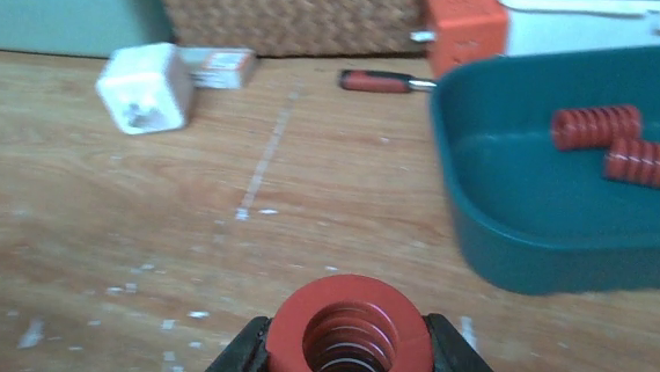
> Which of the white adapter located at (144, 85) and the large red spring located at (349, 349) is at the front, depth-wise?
large red spring
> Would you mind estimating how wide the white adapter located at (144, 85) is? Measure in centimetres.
7.7
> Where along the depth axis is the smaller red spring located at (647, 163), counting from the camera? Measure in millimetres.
283
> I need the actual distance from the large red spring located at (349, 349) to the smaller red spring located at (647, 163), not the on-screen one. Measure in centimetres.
27.2
